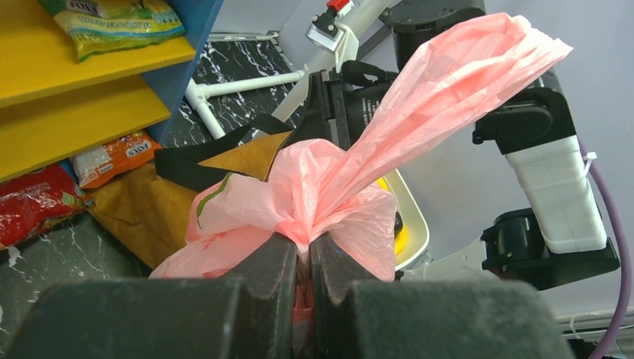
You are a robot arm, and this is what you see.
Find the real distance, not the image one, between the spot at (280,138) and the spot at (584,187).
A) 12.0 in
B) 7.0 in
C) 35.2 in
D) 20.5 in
A
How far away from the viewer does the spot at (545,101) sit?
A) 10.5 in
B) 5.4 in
A
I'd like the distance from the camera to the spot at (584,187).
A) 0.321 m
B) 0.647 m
A
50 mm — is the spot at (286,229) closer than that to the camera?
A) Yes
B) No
B
